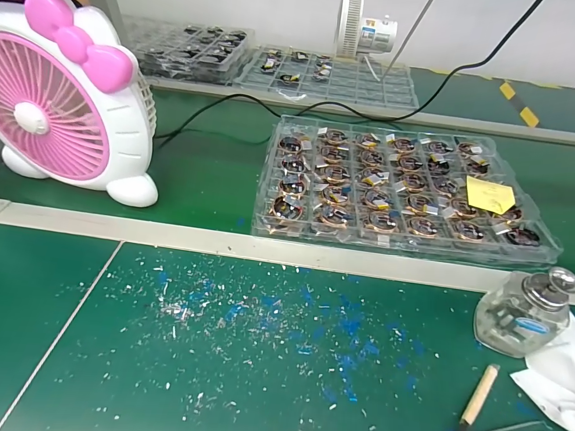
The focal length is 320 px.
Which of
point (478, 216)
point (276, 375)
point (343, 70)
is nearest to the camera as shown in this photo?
point (276, 375)

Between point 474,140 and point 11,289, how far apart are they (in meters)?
0.877

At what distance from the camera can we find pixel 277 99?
72.6cm

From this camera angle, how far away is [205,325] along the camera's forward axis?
1.203 feet

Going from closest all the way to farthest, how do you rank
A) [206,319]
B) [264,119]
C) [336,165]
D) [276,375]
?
[276,375] → [206,319] → [336,165] → [264,119]

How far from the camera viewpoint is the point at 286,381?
12.97 inches

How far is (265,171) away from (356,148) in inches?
7.64

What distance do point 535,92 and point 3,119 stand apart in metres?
1.221

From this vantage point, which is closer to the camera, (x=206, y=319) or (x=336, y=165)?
(x=206, y=319)

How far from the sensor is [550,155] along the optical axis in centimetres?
111.0

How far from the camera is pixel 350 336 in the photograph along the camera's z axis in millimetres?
363

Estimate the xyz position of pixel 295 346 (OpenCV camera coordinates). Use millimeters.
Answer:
(10, 145, 354)

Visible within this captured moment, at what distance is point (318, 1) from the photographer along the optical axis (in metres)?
1.550

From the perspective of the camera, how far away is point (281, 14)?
1571 mm

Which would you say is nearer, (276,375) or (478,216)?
(276,375)

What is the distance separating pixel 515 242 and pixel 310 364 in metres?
0.341

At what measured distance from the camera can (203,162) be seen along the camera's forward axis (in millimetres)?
657

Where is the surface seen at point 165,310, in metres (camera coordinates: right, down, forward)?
(-0.140, 0.109, 0.377)

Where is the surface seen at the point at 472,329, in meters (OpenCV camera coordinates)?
(0.226, 0.138, 0.372)

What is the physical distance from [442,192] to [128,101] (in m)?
0.484

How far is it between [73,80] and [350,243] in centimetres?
39.7

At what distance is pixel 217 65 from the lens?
75.0 centimetres

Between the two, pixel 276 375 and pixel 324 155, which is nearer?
pixel 276 375
